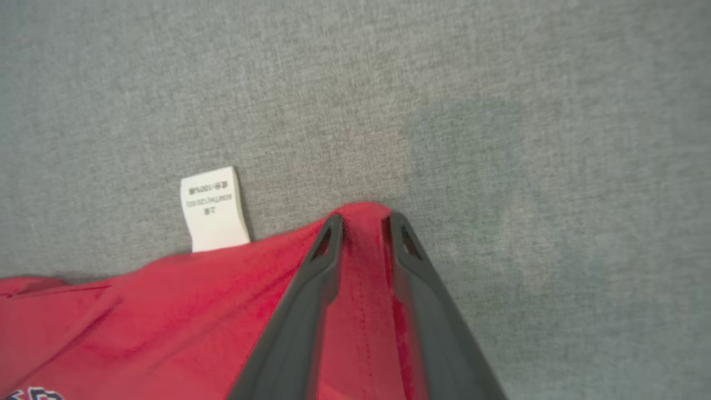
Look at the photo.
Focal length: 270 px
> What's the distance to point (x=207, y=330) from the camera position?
12 centimeters.
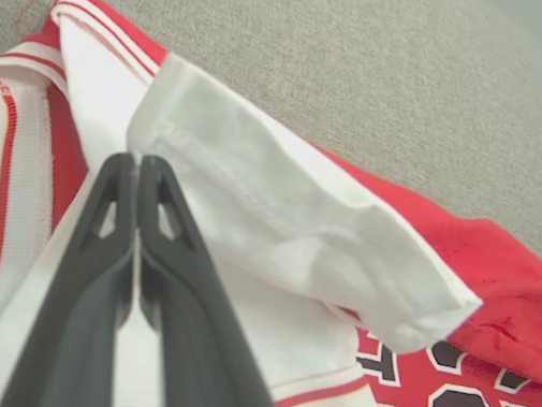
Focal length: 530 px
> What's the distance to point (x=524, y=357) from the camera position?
30 centimeters.
